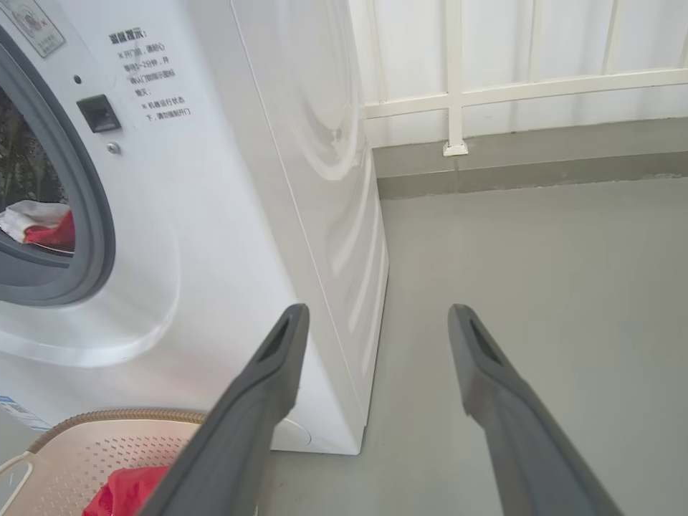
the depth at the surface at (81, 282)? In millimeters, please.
about 353 millimeters

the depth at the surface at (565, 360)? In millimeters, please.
about 526 millimeters

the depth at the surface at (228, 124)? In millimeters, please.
about 217 millimeters

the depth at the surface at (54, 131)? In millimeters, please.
about 256 millimeters

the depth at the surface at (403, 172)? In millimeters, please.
about 1096 millimeters

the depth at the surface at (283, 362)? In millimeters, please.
about 81 millimeters

